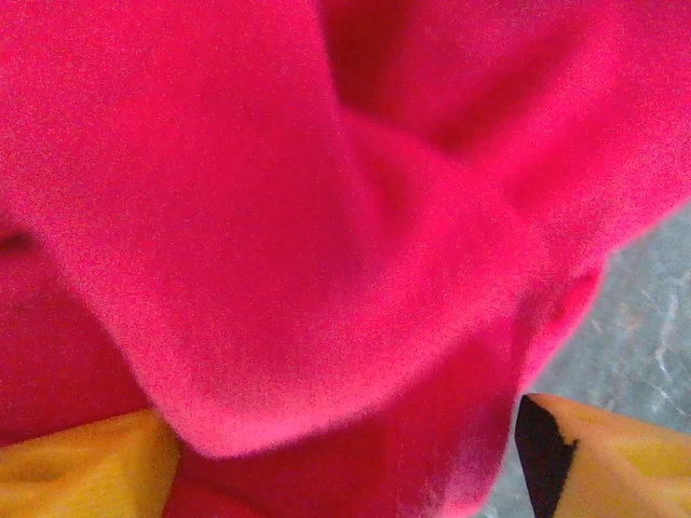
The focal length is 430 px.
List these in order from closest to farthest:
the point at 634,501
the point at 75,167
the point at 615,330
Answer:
the point at 634,501 < the point at 75,167 < the point at 615,330

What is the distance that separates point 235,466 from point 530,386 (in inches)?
4.97

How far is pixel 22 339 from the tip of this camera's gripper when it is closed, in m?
0.079

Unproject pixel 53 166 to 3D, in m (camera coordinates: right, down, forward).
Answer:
(-0.064, -0.021, 0.094)

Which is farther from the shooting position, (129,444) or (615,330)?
(615,330)

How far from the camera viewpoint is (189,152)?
0.099m

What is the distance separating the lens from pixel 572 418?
0.077 metres

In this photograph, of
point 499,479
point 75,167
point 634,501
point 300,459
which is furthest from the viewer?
point 499,479

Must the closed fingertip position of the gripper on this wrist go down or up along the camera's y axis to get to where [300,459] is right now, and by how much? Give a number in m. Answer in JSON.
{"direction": "down", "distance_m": 0.020}

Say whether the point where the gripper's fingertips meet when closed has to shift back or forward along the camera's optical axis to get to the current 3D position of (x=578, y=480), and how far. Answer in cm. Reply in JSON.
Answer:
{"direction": "back", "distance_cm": 2.3}

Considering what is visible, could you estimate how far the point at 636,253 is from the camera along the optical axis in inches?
7.86

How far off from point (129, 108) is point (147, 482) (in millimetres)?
81

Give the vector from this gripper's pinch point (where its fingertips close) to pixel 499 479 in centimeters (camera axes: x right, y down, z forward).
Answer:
(6.5, 5.6, 8.1)

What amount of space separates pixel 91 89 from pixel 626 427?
0.129 meters

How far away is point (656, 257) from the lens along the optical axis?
0.205 m

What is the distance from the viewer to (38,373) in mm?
101

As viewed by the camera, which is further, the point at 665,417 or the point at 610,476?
the point at 665,417

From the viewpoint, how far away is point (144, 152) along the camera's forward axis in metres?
0.097

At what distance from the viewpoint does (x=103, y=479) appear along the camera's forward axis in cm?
6.8

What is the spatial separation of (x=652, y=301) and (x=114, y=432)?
23.3 cm

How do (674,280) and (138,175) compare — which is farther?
(674,280)

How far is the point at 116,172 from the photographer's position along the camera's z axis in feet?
0.314

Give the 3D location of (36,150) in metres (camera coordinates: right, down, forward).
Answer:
(-0.068, -0.025, 0.094)

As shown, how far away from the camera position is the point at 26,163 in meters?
0.094

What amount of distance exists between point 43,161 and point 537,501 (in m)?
0.129

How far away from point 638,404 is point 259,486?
190 millimetres

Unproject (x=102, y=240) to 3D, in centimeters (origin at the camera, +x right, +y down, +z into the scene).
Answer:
(-5.4, -0.5, 9.5)
